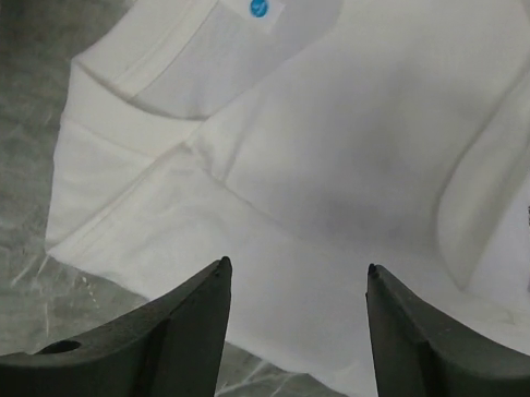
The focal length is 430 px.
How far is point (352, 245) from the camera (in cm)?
23.7
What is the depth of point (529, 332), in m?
0.263
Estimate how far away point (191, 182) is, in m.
0.220
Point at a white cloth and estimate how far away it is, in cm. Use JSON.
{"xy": [386, 133], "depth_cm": 21.8}
